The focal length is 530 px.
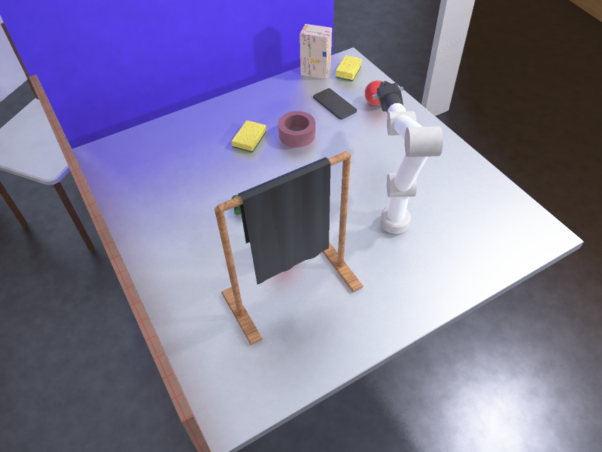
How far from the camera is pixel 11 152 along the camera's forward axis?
2148 millimetres

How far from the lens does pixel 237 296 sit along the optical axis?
1180 mm

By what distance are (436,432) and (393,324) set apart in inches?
32.94

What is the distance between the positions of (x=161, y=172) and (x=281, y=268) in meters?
0.598

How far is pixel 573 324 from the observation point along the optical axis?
6.950ft

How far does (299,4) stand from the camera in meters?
1.911

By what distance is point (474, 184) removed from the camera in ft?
4.977

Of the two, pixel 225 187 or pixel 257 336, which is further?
pixel 225 187

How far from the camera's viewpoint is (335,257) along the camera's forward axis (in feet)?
4.428

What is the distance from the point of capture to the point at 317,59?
179.6 centimetres

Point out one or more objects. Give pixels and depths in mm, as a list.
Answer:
- sponge [249,136]: 1625 mm
- phone [335,103]: 1749 mm
- box [315,51]: 1775 mm

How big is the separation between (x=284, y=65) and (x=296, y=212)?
1.154 metres

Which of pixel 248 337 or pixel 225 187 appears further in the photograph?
pixel 225 187

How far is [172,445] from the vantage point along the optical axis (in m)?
1.854

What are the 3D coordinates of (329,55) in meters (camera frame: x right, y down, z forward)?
(0.099, -0.583, 1.823)

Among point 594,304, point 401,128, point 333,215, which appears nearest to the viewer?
point 401,128

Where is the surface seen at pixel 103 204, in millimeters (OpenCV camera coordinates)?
(-555, -60, 1497)

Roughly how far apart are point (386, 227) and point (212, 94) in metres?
0.939
